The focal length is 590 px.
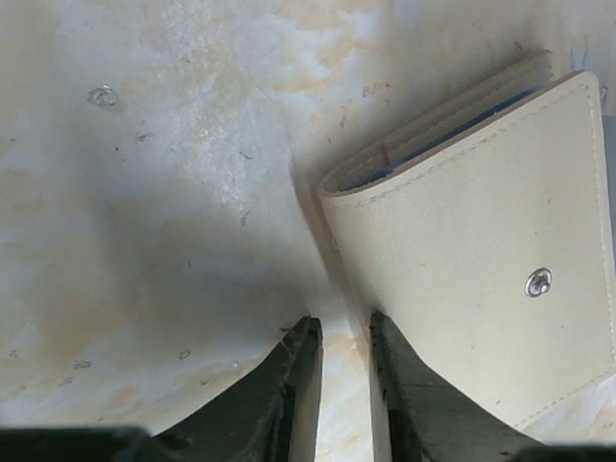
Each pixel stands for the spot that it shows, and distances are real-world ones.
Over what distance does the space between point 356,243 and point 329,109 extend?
0.102 feet

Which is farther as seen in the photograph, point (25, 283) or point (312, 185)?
point (312, 185)

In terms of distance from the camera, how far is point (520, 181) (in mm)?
141

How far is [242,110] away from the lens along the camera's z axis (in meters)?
0.124

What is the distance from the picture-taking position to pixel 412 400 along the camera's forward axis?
0.289 feet

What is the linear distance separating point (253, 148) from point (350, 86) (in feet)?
0.088

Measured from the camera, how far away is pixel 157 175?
12.0 centimetres

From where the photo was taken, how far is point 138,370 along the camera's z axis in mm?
132

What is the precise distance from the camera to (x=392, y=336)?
0.125m

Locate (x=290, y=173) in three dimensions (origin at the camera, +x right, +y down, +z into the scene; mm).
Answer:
(-4, -13, 134)

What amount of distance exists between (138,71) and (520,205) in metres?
0.093

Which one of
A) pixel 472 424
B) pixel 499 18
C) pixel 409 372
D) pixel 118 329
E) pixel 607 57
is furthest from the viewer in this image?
pixel 607 57

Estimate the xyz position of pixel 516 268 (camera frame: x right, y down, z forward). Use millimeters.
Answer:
(55, 10, 151)

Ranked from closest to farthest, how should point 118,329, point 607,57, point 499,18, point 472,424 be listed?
point 472,424 < point 118,329 < point 499,18 < point 607,57

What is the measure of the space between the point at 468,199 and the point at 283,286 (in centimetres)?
4.9

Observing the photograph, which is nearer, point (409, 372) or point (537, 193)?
point (409, 372)

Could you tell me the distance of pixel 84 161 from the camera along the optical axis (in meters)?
0.112

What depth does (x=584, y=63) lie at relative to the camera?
0.560 ft

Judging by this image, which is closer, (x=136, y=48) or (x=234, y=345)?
(x=136, y=48)

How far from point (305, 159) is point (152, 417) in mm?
70

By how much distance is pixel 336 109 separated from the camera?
135 millimetres

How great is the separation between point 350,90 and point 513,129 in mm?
39

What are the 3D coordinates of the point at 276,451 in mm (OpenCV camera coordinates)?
(-4, 26, 70)
